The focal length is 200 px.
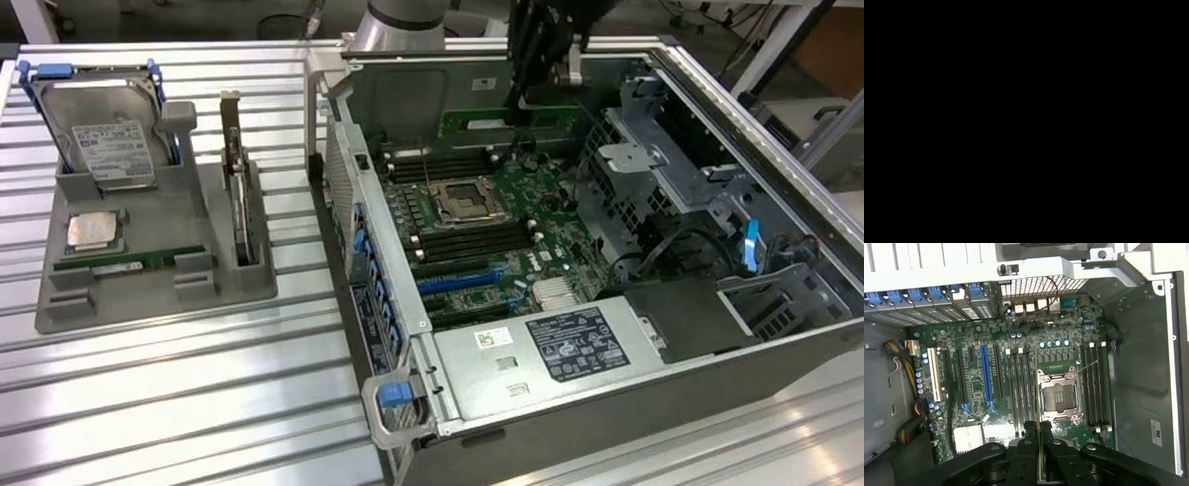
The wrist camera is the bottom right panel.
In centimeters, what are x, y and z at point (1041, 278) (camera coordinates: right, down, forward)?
(1.7, -9.9, 22.2)

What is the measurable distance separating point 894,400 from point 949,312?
0.147 m

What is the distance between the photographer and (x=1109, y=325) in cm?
32.9

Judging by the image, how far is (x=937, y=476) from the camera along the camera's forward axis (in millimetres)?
77

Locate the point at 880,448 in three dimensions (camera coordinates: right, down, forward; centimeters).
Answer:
(-17.4, 9.7, 23.6)

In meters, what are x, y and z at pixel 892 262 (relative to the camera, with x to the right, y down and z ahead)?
(-0.222, -0.176, 0.330)

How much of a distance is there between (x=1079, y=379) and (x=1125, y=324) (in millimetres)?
113

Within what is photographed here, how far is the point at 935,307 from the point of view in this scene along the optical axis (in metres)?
0.226

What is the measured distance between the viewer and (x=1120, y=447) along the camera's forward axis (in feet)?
1.104

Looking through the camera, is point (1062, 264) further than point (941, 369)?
No

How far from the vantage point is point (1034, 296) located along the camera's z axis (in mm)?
296

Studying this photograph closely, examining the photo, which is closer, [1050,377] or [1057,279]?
[1057,279]

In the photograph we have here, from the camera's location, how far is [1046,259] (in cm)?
18.2

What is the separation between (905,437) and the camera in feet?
0.863

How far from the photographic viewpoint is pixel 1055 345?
1.104ft

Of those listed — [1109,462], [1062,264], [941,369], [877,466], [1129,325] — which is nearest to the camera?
[1109,462]

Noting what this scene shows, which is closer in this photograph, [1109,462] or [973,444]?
[1109,462]

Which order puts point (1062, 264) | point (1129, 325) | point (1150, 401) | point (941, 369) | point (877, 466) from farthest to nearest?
point (941, 369)
point (1129, 325)
point (1150, 401)
point (877, 466)
point (1062, 264)

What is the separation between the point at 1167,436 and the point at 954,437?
0.986ft

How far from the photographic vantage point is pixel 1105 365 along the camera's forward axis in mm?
345

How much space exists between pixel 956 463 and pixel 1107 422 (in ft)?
1.018

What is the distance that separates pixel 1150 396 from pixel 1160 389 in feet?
0.086

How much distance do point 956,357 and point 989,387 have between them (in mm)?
71
